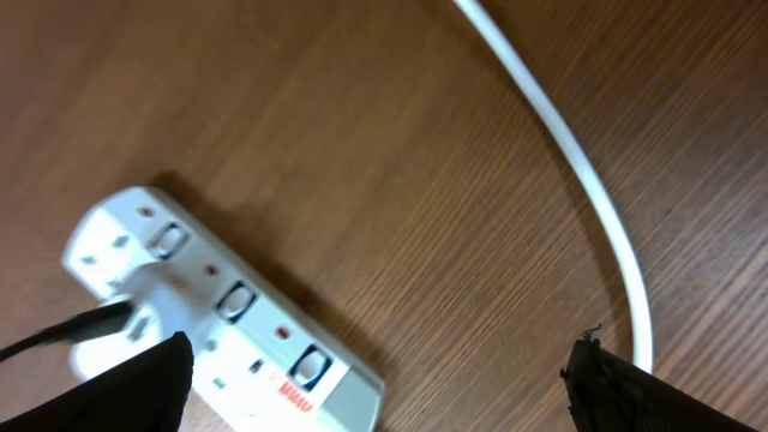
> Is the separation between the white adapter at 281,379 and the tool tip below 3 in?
No.
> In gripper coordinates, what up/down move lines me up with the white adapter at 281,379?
3.7 in down.
